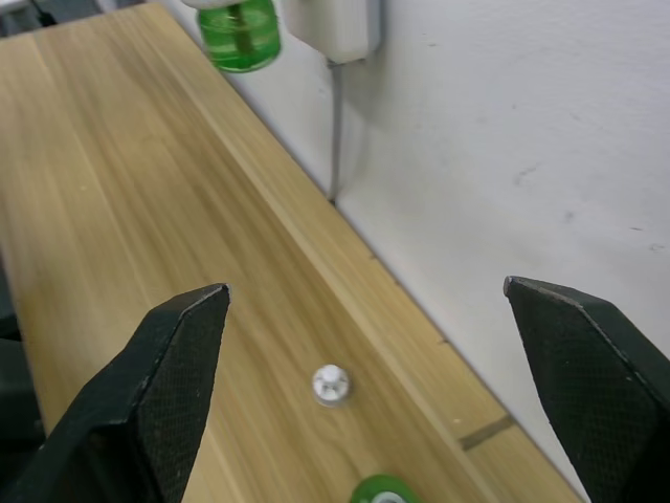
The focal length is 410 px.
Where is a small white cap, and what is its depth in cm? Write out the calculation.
Pixel: (331, 385)
Endpoints: (325, 365), (338, 404)
Span in pixels = √((338 - 325)² + (404 - 365)²) = 41 px
Physical span ≈ 2.8 cm
Depth = focal length × physical span / span in pixels = 410 × 2.8 / 41 = 28.0 cm
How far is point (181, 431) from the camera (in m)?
0.071
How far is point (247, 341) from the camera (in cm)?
31.5
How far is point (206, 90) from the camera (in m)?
0.511
